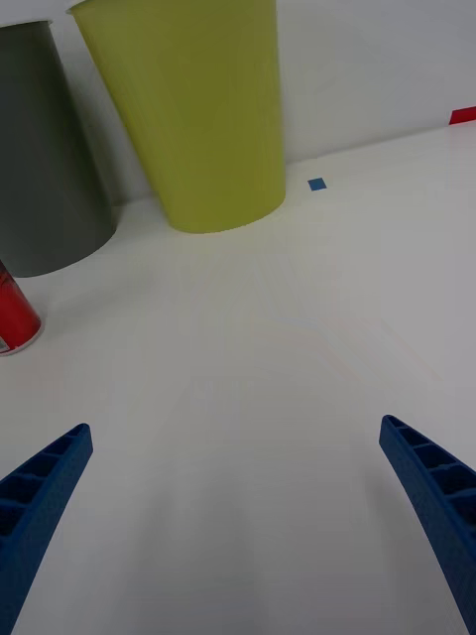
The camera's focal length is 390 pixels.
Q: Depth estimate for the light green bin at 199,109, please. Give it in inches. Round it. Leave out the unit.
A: 14
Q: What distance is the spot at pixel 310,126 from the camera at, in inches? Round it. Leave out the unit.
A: 22
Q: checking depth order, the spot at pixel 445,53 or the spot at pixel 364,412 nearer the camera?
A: spot at pixel 364,412
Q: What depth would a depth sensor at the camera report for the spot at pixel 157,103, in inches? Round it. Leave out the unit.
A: 14
